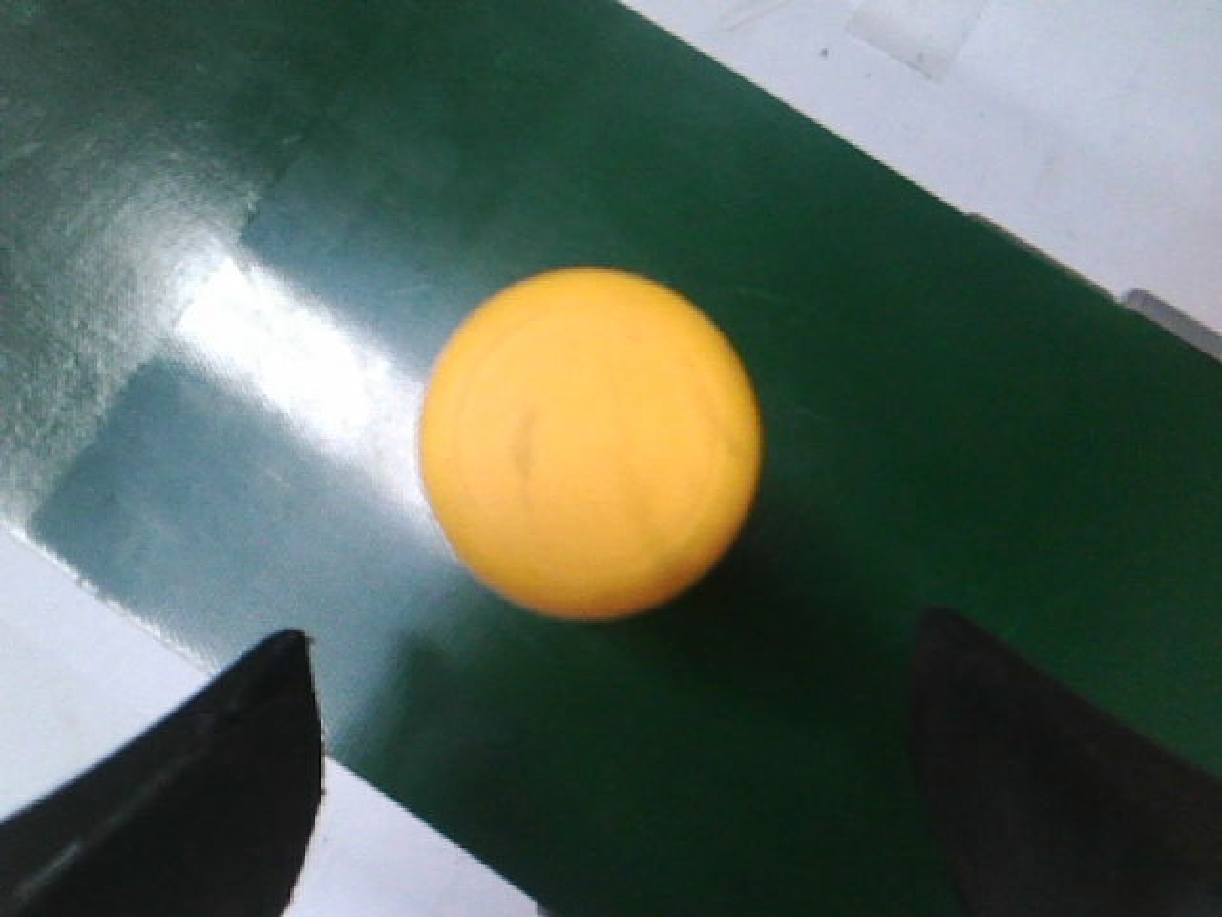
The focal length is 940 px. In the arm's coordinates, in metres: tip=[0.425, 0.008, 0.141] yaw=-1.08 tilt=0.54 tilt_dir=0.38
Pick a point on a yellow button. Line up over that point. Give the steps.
Yellow button: pixel (592, 440)
Where the gripper would land: (608, 666)
Error right in the image ≈ -0.005 m
Error up in the image ≈ 0.030 m
Image right, in the arm's axes = (cos(yaw), sin(yaw)) = (cos(-1.08), sin(-1.08)) = (0.471, -0.882)
Image up, in the arm's axes = (-sin(yaw), cos(yaw)) = (0.882, 0.471)
Move = error right · image right + error up · image up = -0.005 · (0.471, -0.882) + 0.030 · (0.882, 0.471) = (0.024, 0.019) m
Target = tip + move = (0.425, 0.008) + (0.024, 0.019) = (0.449, 0.027) m
Distance to move = √(0.024² + 0.019²) = 0.031 m
Already lined up (within 0.02 m)? 0.031 ≥ 0.02, so no
